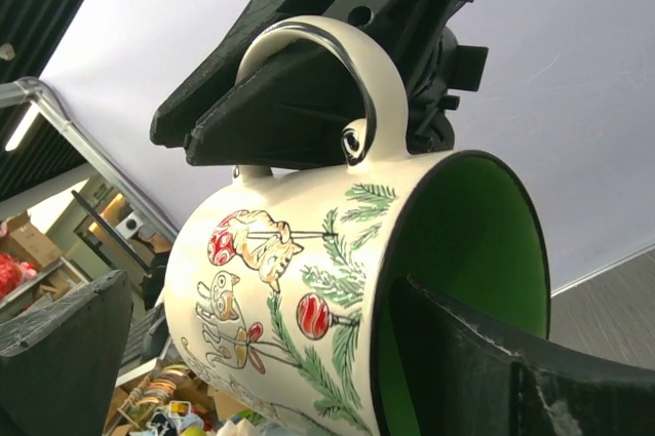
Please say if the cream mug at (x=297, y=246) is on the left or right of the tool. Right.
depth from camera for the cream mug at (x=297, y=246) 0.123m.
